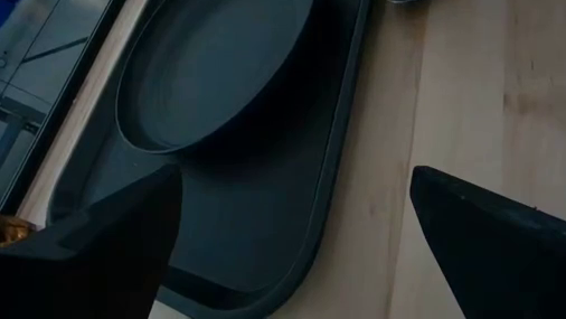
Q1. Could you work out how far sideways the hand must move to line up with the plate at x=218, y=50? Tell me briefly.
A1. 2.6 in left or so.

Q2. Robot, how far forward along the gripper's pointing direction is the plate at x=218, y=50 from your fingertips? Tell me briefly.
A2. Around 11.4 in forward.

